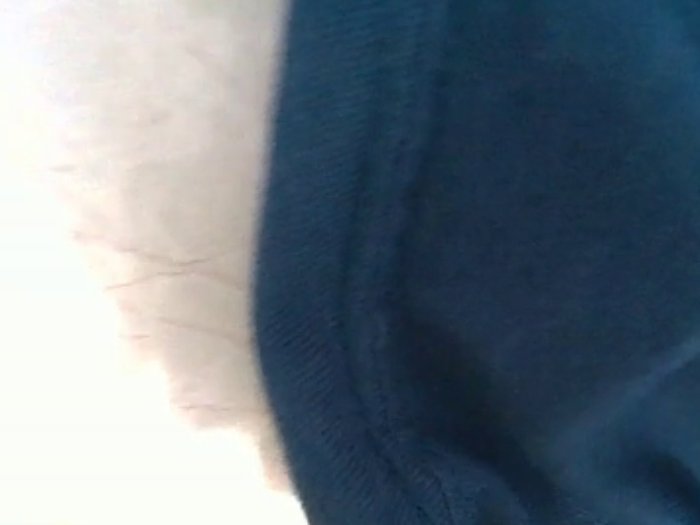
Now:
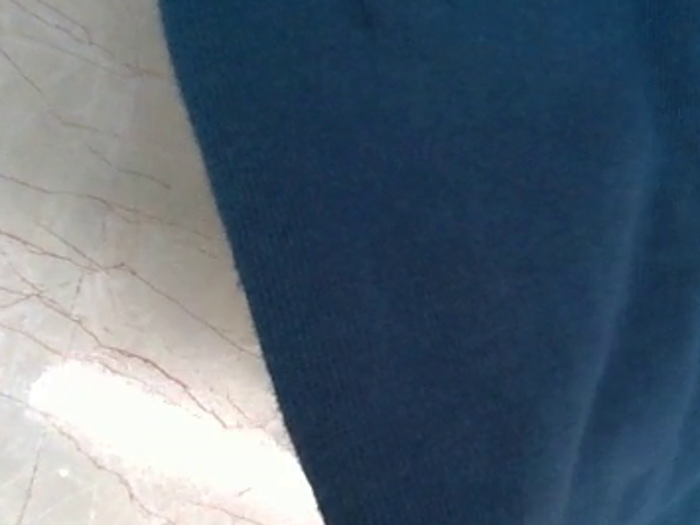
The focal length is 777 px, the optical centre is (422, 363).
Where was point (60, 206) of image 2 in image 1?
out of view
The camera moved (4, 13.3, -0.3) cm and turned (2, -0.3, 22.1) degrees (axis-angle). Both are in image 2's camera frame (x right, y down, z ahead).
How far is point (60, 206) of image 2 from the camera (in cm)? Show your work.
In image 1: out of view, so can't triangulate
Estimated depth ~ 13.2 cm
